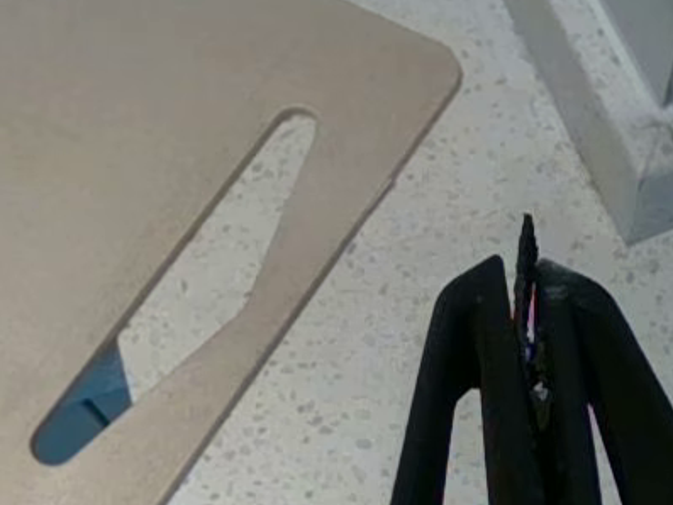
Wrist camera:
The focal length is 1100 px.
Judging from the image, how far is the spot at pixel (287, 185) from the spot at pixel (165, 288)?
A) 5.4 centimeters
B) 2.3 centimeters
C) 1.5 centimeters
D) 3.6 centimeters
A

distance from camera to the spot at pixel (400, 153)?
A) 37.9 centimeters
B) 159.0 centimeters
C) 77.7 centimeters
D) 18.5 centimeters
A

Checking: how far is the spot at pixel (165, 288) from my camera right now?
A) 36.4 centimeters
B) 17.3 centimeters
A

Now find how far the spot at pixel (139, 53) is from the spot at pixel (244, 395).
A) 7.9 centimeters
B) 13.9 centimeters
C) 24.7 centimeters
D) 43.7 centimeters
B

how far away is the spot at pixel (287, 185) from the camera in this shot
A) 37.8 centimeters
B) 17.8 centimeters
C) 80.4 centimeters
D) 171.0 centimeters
A

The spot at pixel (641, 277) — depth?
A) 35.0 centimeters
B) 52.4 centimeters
A

